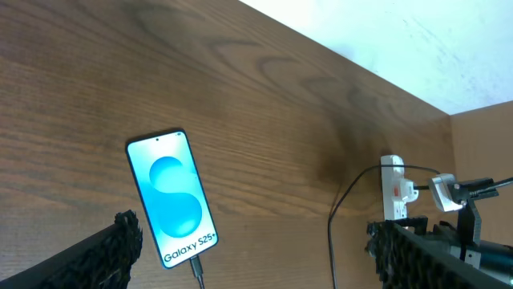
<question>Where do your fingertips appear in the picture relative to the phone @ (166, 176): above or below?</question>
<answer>below</answer>
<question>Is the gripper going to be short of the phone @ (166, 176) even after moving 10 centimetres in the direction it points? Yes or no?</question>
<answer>yes</answer>
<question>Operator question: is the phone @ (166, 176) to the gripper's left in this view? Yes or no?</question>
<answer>yes</answer>
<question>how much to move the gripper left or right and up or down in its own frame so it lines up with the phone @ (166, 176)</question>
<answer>11.3 centimetres to the left; 10.2 centimetres down</answer>
